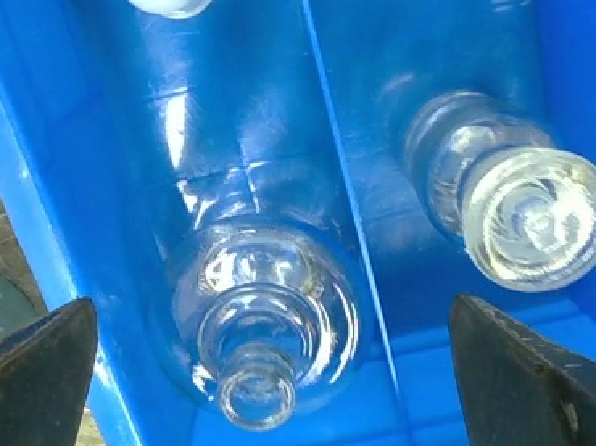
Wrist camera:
[request] When you look at this picture and think about how far things are from the camera, which would you say is nearer, the surface at x=384, y=417 or the surface at x=47, y=355?
[reply] the surface at x=47, y=355
[request] What is the depth value of the surface at x=322, y=334? (Unit: meters) Roughly is fine.
[reply] 0.21 metres
[request] Estimate how far from the lens the surface at x=418, y=268 is. (Unit: meters) Roughly is fine.
[reply] 0.26 metres
[request] Could you estimate how far the surface at x=124, y=26 is from the camera? (Unit: meters) Roughly is fine.
[reply] 0.23 metres
[request] Is the separation between the surface at x=140, y=337 and the camera under 0.34 metres? True or false?
[reply] true
[request] What's the distance from my viewpoint to the surface at x=187, y=50? (Unit: meters) Roughly is fine.
[reply] 0.24 metres
[request] I'd like to know the distance between the surface at x=124, y=26 and the surface at x=47, y=355. (Unit: meters) Roughly is fine.
[reply] 0.15 metres
